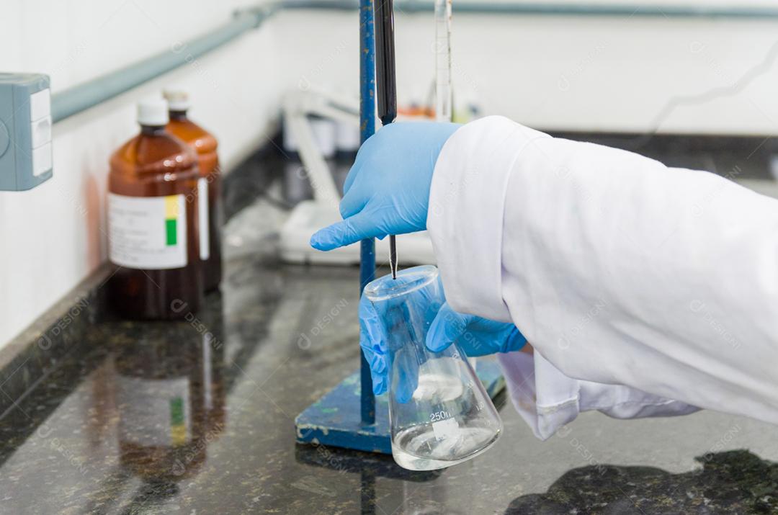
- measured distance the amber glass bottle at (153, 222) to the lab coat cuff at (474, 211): 0.463 m
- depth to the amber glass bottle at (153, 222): 1.359 m
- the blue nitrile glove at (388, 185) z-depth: 1.029 m
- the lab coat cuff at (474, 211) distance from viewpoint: 0.989 m
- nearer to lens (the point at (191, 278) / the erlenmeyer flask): the erlenmeyer flask
